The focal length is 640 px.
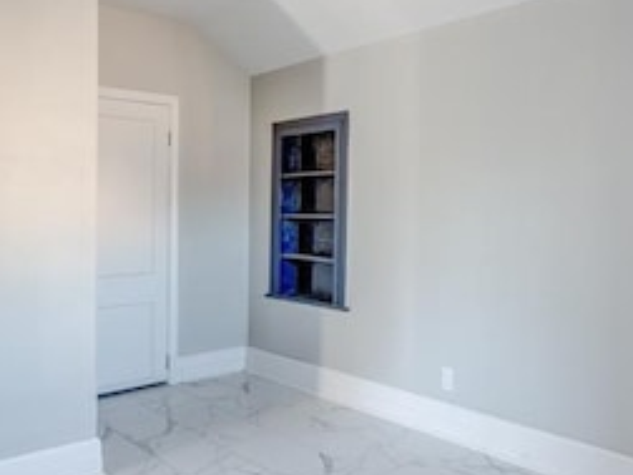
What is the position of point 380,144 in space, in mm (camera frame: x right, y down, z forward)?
(417, -605, 4016)

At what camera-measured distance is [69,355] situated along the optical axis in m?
3.04

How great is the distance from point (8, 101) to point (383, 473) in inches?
96.2

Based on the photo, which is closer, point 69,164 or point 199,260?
point 69,164

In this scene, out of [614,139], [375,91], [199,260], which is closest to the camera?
[614,139]

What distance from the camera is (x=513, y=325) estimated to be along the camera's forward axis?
131 inches

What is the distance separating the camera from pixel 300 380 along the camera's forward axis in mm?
4630

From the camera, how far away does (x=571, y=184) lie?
3056 millimetres

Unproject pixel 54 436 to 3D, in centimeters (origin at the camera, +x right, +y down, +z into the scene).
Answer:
(-118, 89, 300)

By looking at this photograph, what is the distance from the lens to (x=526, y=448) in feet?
10.7

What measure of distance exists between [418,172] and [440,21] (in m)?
0.88

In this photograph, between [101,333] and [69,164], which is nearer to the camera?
[69,164]

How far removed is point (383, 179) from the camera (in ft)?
13.2

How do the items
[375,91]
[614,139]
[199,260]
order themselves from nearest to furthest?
[614,139], [375,91], [199,260]

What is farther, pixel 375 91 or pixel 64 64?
pixel 375 91

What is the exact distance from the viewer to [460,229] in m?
3.58

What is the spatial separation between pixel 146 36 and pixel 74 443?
276 centimetres

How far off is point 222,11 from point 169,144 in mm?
1029

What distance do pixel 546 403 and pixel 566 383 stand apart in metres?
0.16

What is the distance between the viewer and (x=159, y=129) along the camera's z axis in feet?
15.2

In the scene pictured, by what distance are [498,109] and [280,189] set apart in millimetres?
1965

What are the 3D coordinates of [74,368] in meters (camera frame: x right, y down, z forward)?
(-1.12, 0.59, 3.06)

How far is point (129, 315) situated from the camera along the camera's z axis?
14.9 ft
